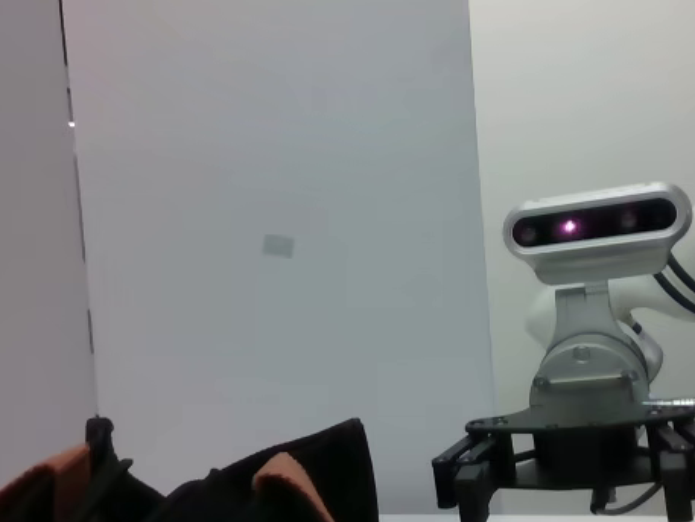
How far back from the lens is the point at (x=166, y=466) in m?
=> 0.882
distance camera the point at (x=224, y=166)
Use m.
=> 0.873
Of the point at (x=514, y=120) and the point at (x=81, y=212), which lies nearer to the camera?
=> point at (x=81, y=212)
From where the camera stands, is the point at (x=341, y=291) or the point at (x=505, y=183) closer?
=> point at (x=341, y=291)
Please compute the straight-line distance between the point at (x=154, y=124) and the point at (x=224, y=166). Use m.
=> 0.077
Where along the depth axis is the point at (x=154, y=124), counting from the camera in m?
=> 0.880
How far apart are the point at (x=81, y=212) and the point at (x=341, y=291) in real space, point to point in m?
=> 0.258
